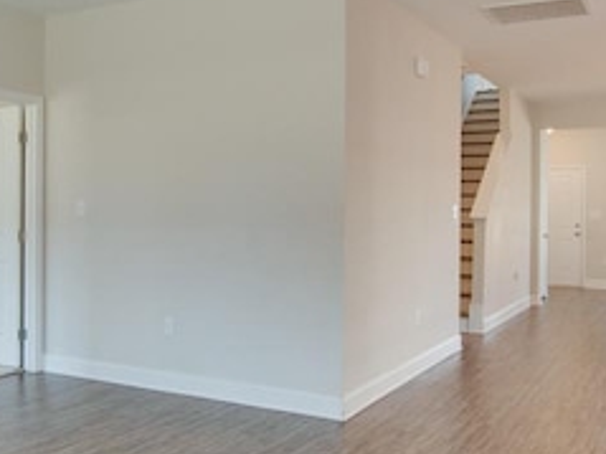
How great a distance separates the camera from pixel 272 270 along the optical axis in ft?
15.5

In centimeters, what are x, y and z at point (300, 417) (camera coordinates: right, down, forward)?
(-3, 114, 456)

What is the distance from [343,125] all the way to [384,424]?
5.81 ft

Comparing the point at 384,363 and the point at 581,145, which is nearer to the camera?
the point at 384,363

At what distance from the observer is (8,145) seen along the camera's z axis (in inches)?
221

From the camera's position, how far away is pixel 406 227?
18.3 feet

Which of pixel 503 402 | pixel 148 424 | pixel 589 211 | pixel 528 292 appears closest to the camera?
pixel 148 424

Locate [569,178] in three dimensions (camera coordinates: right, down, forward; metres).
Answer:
(4.17, -0.78, 12.48)

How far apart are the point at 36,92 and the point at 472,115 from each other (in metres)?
5.77

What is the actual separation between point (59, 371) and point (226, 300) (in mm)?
1597

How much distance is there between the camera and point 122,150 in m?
5.23

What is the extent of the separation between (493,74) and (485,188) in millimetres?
1189

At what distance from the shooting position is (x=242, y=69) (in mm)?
4787

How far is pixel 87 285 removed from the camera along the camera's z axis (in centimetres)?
540

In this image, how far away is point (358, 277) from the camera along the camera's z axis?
475 cm

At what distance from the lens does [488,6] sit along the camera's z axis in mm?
5365

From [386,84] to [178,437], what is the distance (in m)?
2.66

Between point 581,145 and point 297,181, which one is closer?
point 297,181

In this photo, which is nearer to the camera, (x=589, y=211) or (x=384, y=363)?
(x=384, y=363)

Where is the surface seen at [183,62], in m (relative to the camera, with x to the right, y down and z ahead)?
(-0.81, -1.11, 4.98)

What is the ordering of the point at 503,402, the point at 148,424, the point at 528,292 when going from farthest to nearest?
the point at 528,292 → the point at 503,402 → the point at 148,424

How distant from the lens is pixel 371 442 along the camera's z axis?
4.14 m

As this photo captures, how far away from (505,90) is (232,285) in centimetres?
518
